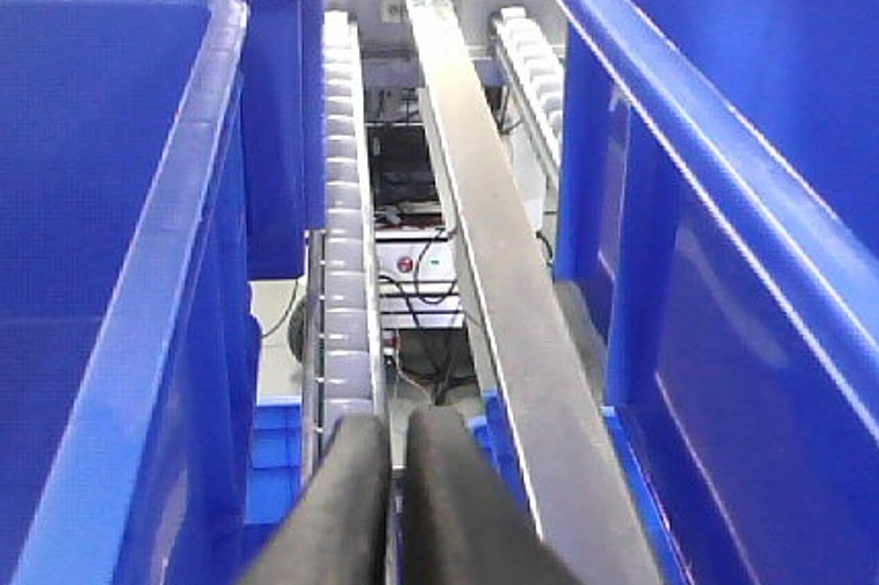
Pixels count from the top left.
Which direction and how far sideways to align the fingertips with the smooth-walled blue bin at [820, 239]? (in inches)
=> 3.7 inches to the right
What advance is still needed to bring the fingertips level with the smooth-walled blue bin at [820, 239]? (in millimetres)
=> 104 millimetres
